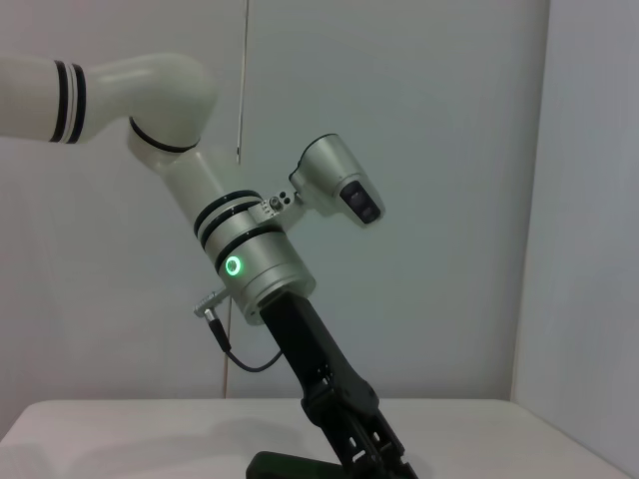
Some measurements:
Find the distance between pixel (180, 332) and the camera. 0.693 metres
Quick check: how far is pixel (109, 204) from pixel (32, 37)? 0.185 metres
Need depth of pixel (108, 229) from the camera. 0.663 metres
